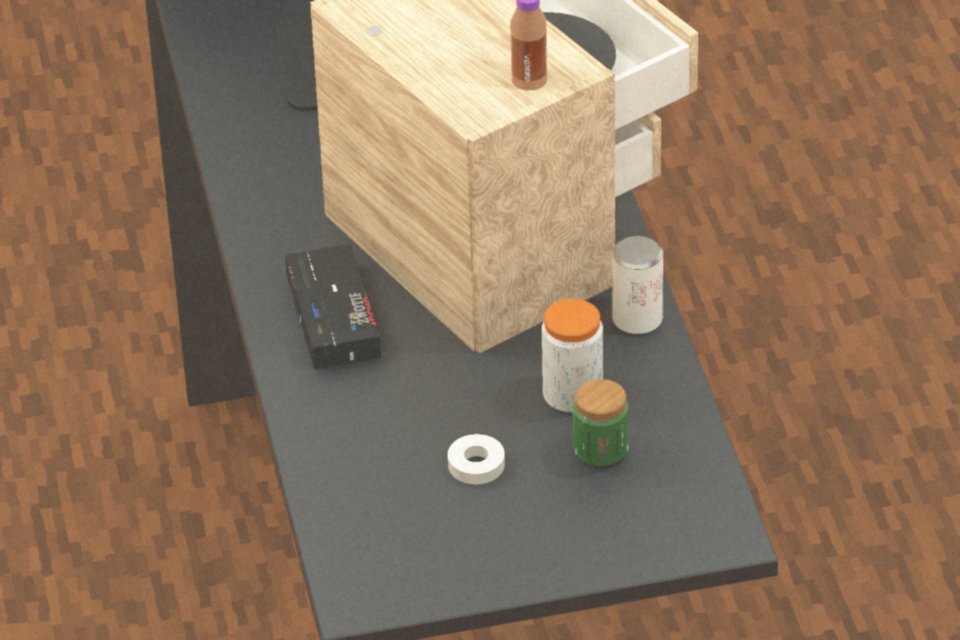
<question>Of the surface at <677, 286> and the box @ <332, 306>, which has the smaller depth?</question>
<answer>the box @ <332, 306></answer>
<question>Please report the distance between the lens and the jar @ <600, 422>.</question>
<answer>15.3 ft</answer>
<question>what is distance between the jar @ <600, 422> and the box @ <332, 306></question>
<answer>1.5 ft</answer>
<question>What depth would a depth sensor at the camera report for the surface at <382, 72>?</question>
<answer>15.7 ft</answer>
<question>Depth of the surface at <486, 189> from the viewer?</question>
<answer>15.5 ft</answer>
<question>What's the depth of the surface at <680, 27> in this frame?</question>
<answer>15.9 ft</answer>
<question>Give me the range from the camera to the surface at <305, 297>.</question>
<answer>16.2 ft</answer>
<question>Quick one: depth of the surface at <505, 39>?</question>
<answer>15.8 ft</answer>
